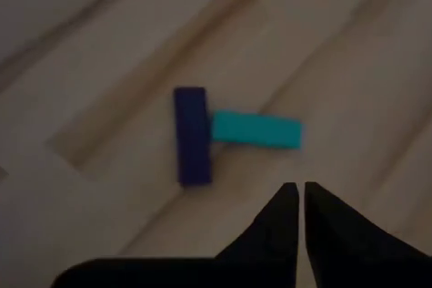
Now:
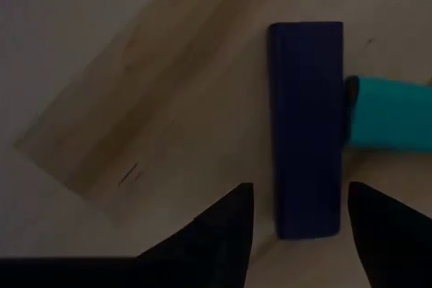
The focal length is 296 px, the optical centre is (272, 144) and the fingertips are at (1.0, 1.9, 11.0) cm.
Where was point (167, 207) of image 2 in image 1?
[120, 174]
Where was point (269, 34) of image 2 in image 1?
[174, 92]
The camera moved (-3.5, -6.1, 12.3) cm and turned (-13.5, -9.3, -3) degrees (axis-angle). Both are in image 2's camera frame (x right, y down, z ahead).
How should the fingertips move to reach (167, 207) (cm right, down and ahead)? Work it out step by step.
In image 1: (120, 174)
Lens distortion: small
Without the rotation = (120, 174) rotated by (13.5, 9.3, 3) degrees = (176, 98)
Shift in y = 98 − 207 = -109 px
Pixels from centre = 98 − 144 = -46 px
Depth = (focal length × move down − pixels from centre × move ahead) ÷ shift = (296 × (-6.1) − (-46) × 12.3) ÷ (-109) = (-1805.6 − (-565.8)) ÷ (-109) = -1239.8 ÷ (-109) = 11.4 cm
Right of the camera = (x − centre x) × depth ÷ focal length = (167 − 272) × 11.4 ÷ 296 = -4.0 cm
Down from the camera = (y − centre y) × depth ÷ focal length = (207 − 144) × 11.4 ÷ 296 = 2.4 cm
From the fingertips = (right, down, depth) − fingertips = (-4.0, 2.4, 11.4) − (1.0, 1.9, 11.0) = (-5.0, 0.5, 0.4) cm
Between the fingers? no
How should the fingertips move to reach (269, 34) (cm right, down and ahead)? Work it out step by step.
In image 1: (174, 92)
Lens distortion: small
Without the rotation = (174, 92) rotated by (13.5, 9.3, 3) degrees = (225, 15)
Shift in x = 225 − 269 = -44 px
Pixels from centre = 225 − 272 = -47 px
Depth = (focal length × move right − pixels from centre × move ahead) ÷ shift = (296 × (-3.5) − (-47) × 12.3) ÷ (-44) = (-1036 − (-578.1)) ÷ (-44) = -457.9 ÷ (-44) = 10.4 cm
Right of the camera = (x − centre x) × depth ÷ focal length = (269 − 272) × 10.4 ÷ 296 = -0.1 cm
Down from the camera = (y − centre y) × depth ÷ focal length = (34 − 144) × 10.4 ÷ 296 = -3.9 cm
From the fingertips = (right, down, depth) − fingertips = (-0.1, -3.9, 10.4) − (1.0, 1.9, 11.0) = (-1.1, -5.8, -0.6) cm
Between the fingers? no
